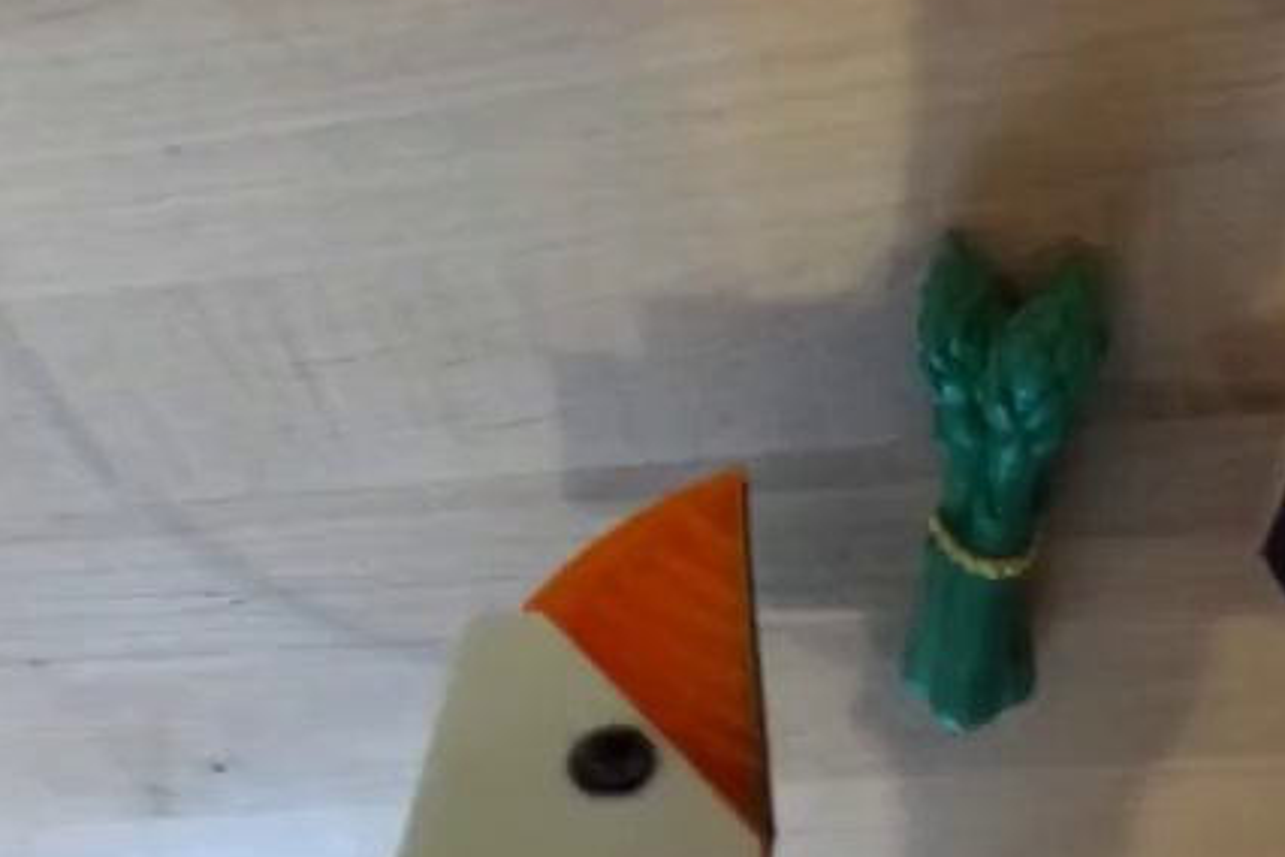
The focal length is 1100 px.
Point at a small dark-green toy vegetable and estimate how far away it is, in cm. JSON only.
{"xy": [999, 481], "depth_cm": 18.7}
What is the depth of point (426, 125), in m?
0.19
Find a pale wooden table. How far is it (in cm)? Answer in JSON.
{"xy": [161, 336], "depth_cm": 20.8}
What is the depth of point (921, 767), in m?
0.25
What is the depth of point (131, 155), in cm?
18.9
